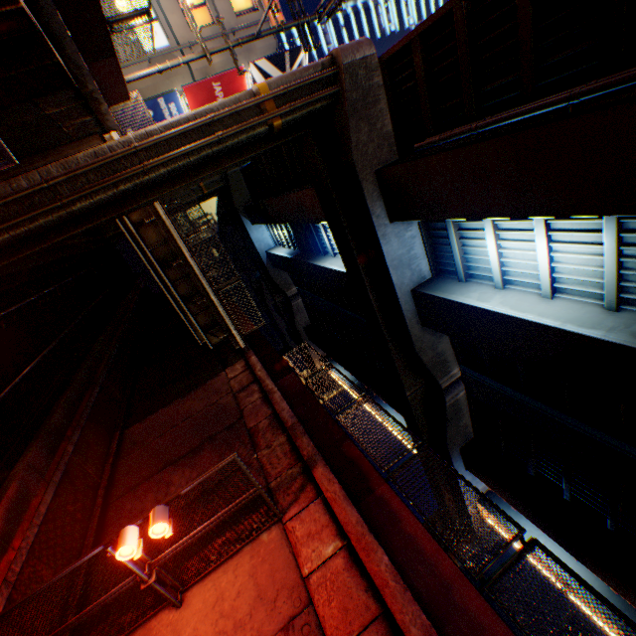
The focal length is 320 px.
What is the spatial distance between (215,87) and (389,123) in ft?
47.7

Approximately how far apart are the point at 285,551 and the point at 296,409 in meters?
4.21

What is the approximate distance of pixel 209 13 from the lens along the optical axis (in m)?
19.2

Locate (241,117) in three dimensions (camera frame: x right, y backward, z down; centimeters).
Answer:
(-258, -1079, -679)

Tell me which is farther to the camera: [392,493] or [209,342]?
[209,342]

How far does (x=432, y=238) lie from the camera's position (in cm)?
1406

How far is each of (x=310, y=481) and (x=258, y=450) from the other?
7.07ft

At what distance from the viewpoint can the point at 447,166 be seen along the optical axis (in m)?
9.58

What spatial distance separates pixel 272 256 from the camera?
36.2m

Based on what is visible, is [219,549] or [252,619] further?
[219,549]

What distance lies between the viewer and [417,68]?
10352 millimetres

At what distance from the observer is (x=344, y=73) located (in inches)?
439

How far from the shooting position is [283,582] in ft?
19.3

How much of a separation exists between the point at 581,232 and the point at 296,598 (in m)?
11.1

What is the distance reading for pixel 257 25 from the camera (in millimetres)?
19703

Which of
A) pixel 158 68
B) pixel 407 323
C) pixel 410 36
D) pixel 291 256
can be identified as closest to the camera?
pixel 410 36

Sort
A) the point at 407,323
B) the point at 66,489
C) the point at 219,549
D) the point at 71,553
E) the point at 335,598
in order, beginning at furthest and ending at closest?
the point at 407,323
the point at 66,489
the point at 71,553
the point at 219,549
the point at 335,598

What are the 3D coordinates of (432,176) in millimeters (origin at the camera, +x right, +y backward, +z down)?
(3705, -10266, -4571)

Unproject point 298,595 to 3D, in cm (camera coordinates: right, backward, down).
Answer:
(-34, -560, 489)

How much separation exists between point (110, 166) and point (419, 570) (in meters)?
12.7

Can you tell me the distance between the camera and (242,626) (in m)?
5.54

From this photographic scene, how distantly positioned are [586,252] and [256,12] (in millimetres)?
23252

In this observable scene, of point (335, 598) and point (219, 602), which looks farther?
point (219, 602)
